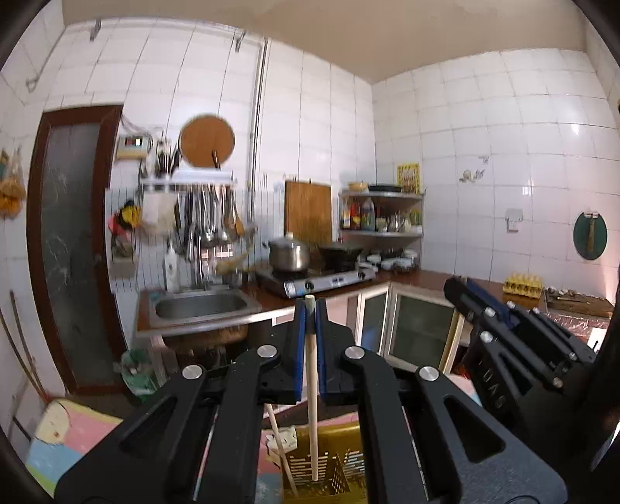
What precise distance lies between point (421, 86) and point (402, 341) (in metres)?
2.289

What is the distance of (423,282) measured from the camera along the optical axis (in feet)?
5.144

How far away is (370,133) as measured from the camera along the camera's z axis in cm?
225.2

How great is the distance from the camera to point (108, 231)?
3.326ft

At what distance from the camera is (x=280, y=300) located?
3.905 feet

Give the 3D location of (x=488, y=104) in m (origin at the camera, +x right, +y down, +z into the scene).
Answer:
(1.471, -1.170, 1.282)

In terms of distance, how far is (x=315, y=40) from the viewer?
4.868ft

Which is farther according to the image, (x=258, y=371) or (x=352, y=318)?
(x=352, y=318)

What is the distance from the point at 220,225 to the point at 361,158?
151.3 centimetres

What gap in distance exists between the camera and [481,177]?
1.488 metres

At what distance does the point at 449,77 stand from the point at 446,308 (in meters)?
1.991

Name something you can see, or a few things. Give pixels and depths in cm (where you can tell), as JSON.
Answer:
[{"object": "pale wooden stick", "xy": [312, 388]}, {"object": "yellow slotted basket", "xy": [341, 469]}, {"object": "wok", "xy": [341, 252], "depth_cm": 152.0}, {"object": "steel sink", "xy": [202, 304], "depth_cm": 108.0}, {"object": "gas stove", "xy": [318, 281], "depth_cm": 130.6}, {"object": "pot", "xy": [289, 252], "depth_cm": 131.5}]

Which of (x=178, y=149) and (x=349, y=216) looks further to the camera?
(x=349, y=216)

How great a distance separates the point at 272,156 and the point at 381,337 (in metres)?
1.544

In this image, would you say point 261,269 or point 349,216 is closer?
point 261,269

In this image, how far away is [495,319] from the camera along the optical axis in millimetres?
104

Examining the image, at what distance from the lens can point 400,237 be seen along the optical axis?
2.163 m

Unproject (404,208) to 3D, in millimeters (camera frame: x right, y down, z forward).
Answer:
(858, -347, 2039)
